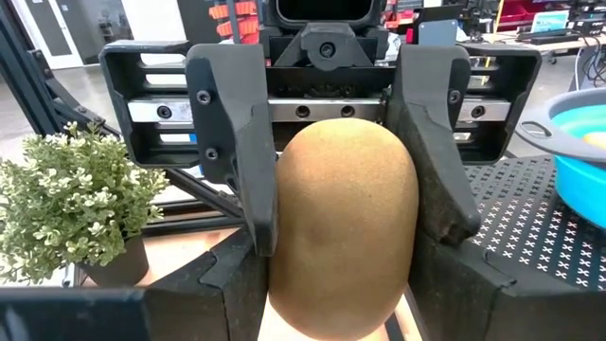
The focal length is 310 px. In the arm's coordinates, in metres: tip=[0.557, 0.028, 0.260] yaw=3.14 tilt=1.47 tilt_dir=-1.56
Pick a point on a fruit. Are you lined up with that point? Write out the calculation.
Fruit: at (346, 218)
Going straight down, the gripper lands at: (333, 224)
Offset right in the image ≈ 0.003 m
Offset up in the image ≈ -0.022 m
Image right, in the arm's axes = (cos(yaw), sin(yaw)) = (cos(3.14), sin(3.14)) = (-1.000, 0.002)
Image up, in the arm's axes = (-sin(yaw), cos(yaw)) = (-0.002, -1.000)
Move = offset right × image right + offset up × image up = 0.003 × (-1.000, 0.002) + (-0.022) × (-0.002, -1.000) = (-0.003, 0.022) m
Goal = tip + move = (0.557, 0.028) + (-0.003, 0.022) = (0.554, 0.050) m
Distance to move = √((-0.003)² + 0.022²) = 0.022 m
Lined up (within 0.02 m)? 0.022 ≥ 0.02, so no
